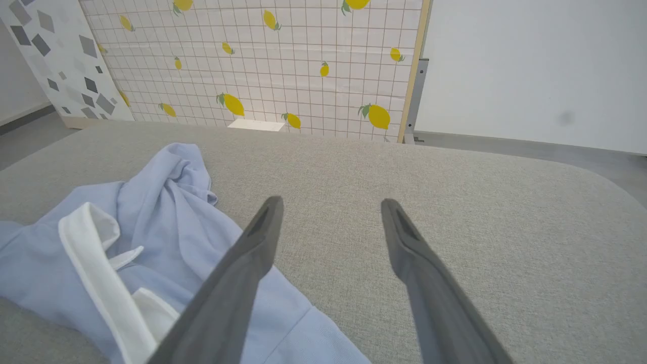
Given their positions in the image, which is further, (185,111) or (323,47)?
(185,111)

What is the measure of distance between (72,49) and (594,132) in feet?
7.219

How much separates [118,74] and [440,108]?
1387 millimetres

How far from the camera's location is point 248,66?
908mm

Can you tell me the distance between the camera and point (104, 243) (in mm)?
221

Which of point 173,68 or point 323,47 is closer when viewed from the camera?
point 323,47

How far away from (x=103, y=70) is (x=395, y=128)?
4.192 ft

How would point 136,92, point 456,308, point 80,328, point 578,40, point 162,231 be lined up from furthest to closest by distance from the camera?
1. point 136,92
2. point 578,40
3. point 162,231
4. point 80,328
5. point 456,308

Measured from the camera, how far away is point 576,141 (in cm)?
97.0

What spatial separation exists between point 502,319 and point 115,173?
506 millimetres

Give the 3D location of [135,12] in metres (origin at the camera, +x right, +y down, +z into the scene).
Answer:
(-0.688, -0.618, 0.870)

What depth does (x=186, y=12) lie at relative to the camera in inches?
32.85

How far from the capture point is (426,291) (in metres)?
0.067

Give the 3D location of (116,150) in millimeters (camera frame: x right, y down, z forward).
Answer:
(-360, -53, 420)

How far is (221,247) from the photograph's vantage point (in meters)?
0.239

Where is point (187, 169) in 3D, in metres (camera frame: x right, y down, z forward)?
(-0.180, -0.016, 0.326)

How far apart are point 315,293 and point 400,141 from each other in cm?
83.1

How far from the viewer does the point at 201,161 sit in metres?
0.355

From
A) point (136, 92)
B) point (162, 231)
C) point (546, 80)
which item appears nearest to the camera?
point (162, 231)

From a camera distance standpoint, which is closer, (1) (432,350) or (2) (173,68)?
(1) (432,350)

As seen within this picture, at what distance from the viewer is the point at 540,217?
295 mm

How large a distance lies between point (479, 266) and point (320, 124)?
82.9 cm

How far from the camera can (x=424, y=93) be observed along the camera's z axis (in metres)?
0.995
